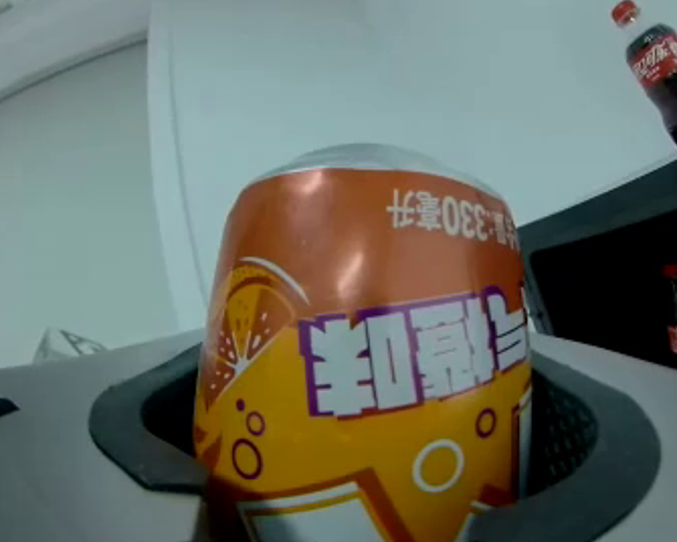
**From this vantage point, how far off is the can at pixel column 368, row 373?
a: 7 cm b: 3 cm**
a

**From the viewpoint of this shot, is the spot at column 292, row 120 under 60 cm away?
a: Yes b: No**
b

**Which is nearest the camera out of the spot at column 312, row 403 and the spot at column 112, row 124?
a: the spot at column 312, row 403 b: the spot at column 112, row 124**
a

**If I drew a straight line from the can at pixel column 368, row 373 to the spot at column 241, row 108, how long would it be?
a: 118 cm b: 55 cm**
a

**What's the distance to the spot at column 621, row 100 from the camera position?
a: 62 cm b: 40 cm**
b

